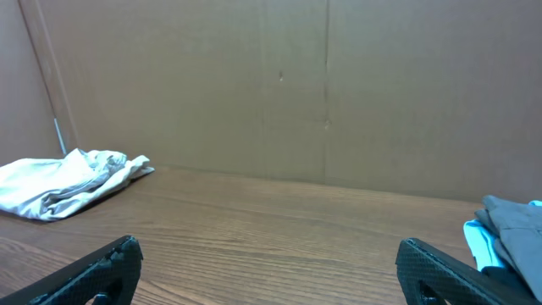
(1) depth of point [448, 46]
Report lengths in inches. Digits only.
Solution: 19.7
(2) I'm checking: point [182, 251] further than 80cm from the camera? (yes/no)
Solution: no
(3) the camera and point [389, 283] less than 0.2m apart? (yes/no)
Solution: no
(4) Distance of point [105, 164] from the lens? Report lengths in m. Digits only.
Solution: 0.639
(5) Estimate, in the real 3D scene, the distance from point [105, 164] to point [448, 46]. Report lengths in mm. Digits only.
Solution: 760
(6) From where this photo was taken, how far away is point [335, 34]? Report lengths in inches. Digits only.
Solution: 21.9
